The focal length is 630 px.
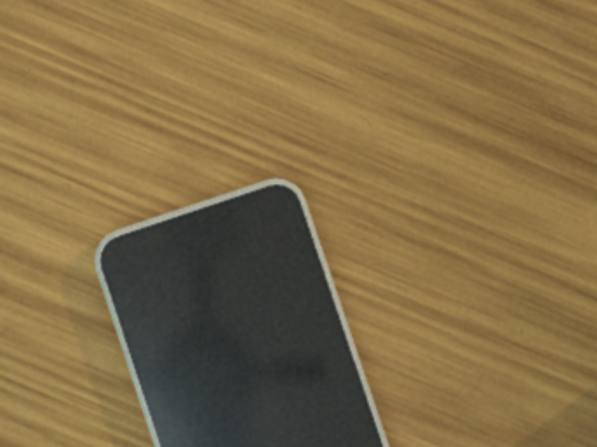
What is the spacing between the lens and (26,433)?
0.651 ft

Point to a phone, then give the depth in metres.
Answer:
[263, 413], 0.202 metres

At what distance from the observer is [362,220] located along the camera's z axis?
0.708 feet

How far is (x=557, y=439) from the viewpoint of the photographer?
225 millimetres

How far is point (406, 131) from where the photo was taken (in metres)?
0.218

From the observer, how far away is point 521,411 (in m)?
0.224

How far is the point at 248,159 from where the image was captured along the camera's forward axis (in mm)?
210

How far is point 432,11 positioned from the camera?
0.220m
